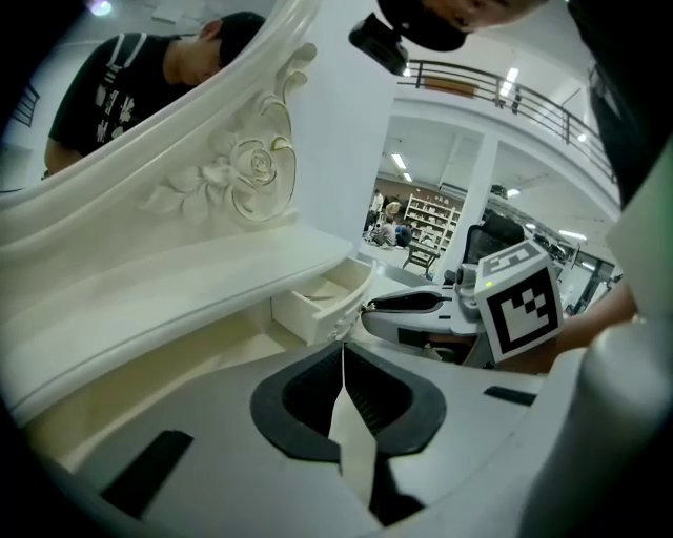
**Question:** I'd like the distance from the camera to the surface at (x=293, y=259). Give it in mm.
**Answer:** 172 mm

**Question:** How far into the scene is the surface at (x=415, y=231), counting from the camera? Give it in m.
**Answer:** 4.089 m

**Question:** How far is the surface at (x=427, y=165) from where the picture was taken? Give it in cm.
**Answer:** 340.5 cm

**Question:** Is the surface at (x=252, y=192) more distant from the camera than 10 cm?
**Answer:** Yes

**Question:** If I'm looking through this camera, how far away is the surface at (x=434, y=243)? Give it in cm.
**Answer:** 399.6 cm

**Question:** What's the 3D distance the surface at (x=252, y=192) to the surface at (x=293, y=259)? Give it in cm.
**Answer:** 11.2 cm

